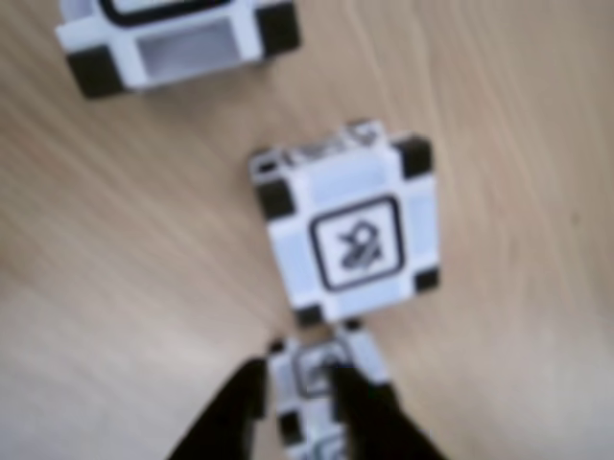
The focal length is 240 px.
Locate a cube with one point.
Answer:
(316,393)

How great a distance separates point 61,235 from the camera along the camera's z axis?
0.130 metres

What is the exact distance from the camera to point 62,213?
0.410 ft
